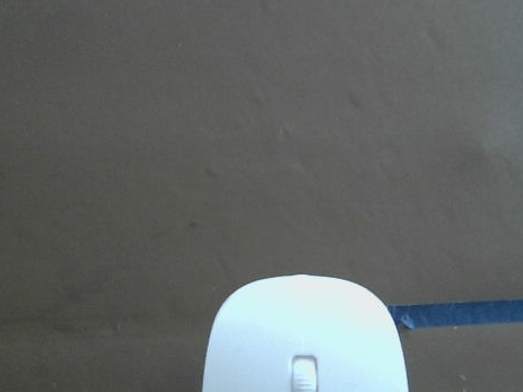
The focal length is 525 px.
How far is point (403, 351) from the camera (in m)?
0.222
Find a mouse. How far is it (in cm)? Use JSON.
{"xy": [304, 374], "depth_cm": 13.6}
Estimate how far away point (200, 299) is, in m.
0.218
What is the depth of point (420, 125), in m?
0.224
